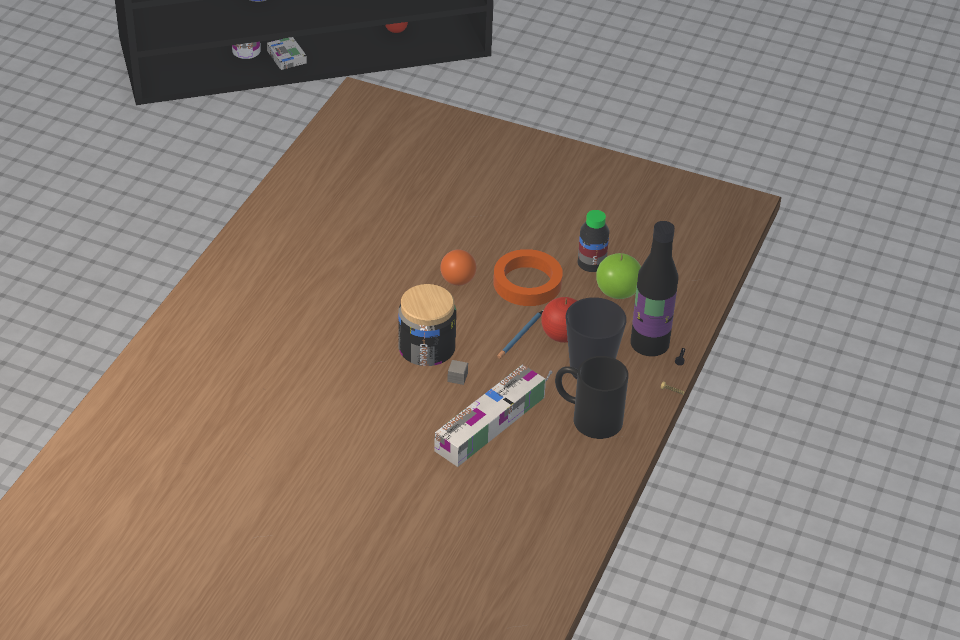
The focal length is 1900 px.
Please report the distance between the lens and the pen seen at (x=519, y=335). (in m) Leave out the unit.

2.90

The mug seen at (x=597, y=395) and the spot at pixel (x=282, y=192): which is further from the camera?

spot at pixel (x=282, y=192)

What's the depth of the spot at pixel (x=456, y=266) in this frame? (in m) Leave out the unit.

2.95

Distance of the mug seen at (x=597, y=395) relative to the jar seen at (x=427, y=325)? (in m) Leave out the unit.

0.28

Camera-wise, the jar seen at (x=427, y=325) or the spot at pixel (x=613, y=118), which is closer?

jar seen at (x=427, y=325)

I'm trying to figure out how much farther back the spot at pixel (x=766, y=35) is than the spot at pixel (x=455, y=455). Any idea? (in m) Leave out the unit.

2.26

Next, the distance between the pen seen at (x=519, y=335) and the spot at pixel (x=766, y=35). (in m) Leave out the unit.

2.29

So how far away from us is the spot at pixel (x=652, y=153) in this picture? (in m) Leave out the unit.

4.57

